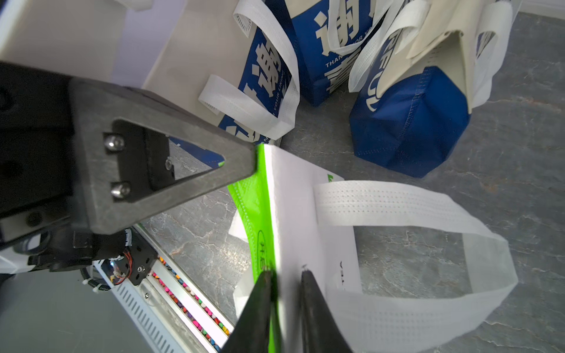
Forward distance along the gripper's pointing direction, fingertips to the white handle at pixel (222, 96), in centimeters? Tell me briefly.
13.4cm in the pointing direction.
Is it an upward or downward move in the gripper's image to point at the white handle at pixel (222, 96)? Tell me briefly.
Up, as the camera sees it.
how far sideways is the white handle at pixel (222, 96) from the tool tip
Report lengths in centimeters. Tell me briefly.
Probably 6.0cm left.
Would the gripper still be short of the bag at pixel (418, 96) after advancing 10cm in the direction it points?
Yes.
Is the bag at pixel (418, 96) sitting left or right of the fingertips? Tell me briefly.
My answer: right.
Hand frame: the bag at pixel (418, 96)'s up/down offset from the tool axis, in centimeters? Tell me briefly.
You need 6.0cm up.
